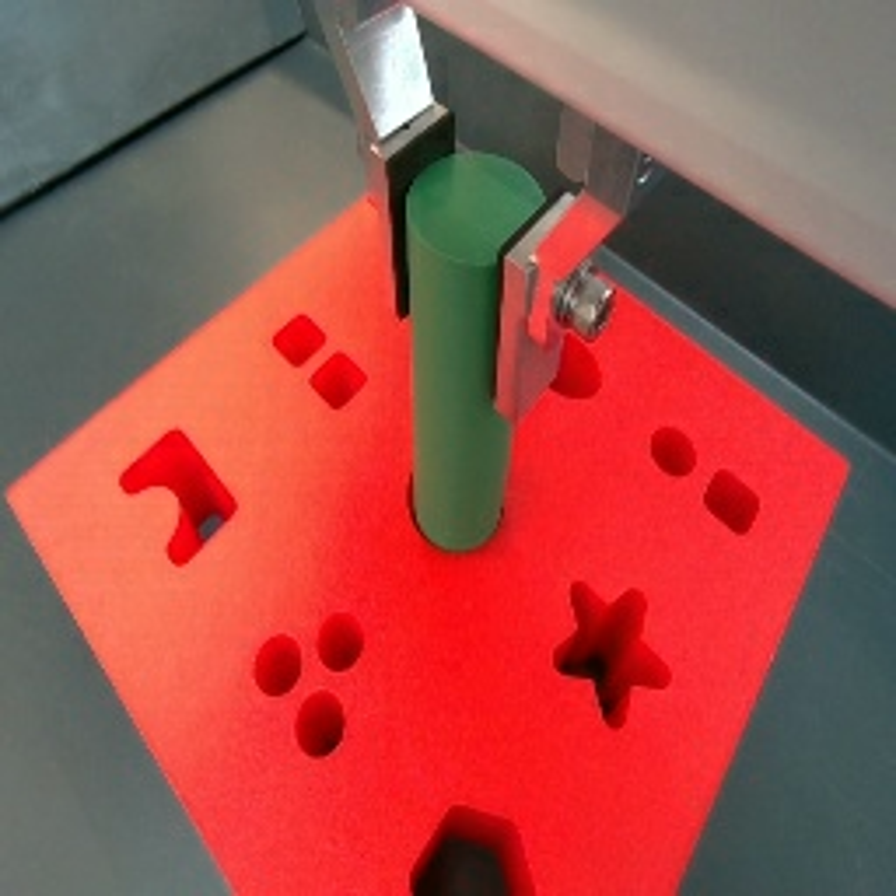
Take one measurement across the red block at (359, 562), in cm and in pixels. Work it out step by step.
Real size ≈ 24.8 cm
Opposite edges: (69, 442), (745, 722)
Size in the image = √((745 − 69)² + (722 − 442)²) = 732 px
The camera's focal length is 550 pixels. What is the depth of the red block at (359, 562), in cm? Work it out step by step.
Depth = focal length × real size ÷ size in the image = 550 × 24.8 ÷ 732 = 18.6 cm
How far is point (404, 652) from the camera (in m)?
0.175
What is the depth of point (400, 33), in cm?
12.2
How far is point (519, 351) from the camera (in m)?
0.123
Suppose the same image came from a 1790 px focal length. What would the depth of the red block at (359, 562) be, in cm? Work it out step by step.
Depth = focal length × real size ÷ size in the image = 1790 × 24.8 ÷ 732 = 60.6 cm
